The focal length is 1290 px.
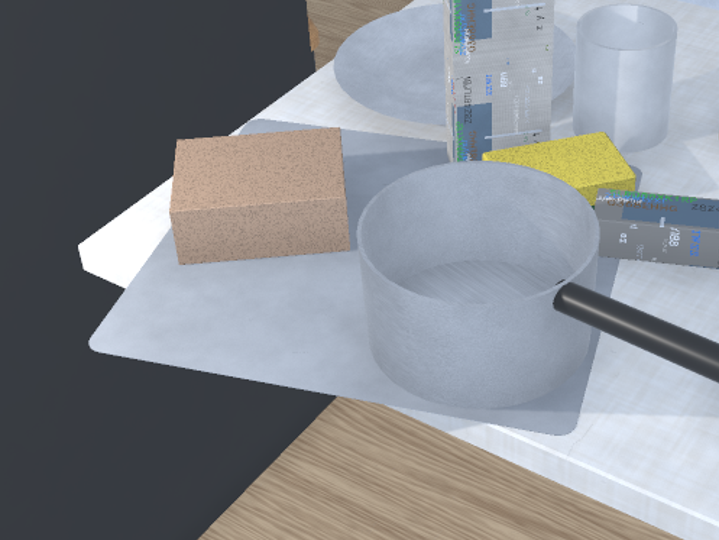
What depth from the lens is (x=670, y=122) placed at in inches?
45.88

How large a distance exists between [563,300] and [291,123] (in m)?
0.441

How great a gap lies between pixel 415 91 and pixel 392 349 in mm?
399

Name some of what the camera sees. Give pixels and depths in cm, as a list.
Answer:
- box (259, 196): 101.8 cm
- mug (624, 77): 108.4 cm

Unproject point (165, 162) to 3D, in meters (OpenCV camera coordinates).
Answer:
(-0.235, -0.130, 1.566)

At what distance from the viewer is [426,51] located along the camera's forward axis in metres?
1.286

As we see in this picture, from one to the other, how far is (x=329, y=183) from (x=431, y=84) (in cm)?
25.3

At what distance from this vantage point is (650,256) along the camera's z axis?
1.005 metres

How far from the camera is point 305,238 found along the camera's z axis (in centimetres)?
103.3

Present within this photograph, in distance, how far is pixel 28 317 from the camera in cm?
145.8

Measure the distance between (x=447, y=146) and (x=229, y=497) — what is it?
96.5 centimetres

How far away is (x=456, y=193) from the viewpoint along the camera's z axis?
0.979 metres

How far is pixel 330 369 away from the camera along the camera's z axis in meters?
0.936

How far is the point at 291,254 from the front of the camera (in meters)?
1.042

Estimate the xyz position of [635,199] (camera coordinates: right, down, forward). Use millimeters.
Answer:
(219, -56, 1014)
